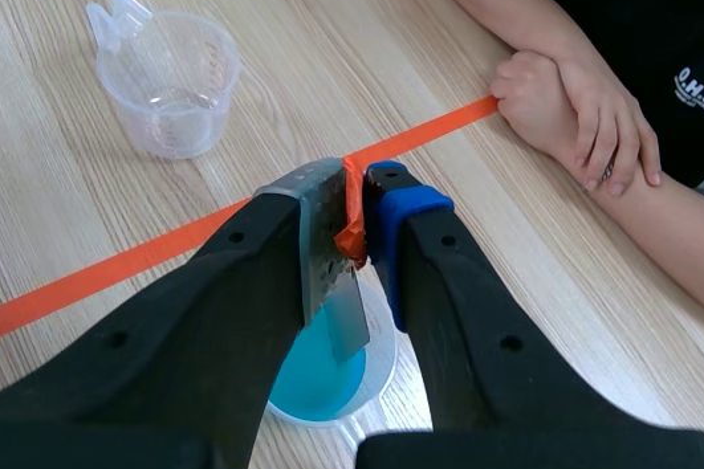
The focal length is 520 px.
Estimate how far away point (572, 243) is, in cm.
50.7
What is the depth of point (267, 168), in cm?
44.4
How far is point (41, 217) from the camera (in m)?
0.368
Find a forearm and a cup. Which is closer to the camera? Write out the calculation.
Forearm: at (702, 247), depth ≈ 48.3 cm
Cup: at (169, 65), depth ≈ 41.9 cm
Compare the depths: 41.9 < 48.3
Closer: cup
